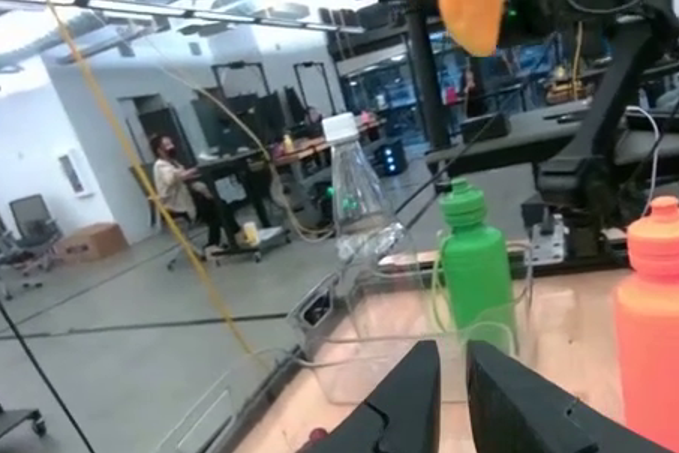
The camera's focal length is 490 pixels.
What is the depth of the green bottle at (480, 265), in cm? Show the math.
True size: about 6.9 cm
Edge pixels: (442, 271), (507, 262)
Size in the image = sqrt((507 - 442)^2 + (271 - 262)^2) = 66 px
Distance from the camera = focal length * true size / size in the image = 490 * 6.9 / 66 = 51.2 cm
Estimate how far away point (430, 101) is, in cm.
118.4
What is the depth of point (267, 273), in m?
4.032
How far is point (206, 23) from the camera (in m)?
5.374
